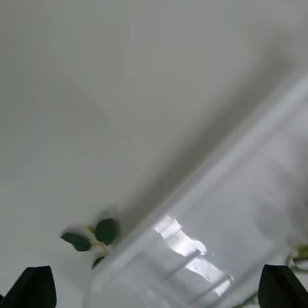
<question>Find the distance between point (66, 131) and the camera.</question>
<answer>27.9 centimeters</answer>
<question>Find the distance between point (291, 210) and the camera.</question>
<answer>24.8 centimeters</answer>
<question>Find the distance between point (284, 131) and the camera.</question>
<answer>22.2 centimeters</answer>
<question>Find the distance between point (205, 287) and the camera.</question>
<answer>30.2 centimeters</answer>
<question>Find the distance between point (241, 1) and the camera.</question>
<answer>20.6 centimeters</answer>
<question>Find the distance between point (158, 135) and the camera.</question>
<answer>26.1 centimeters</answer>
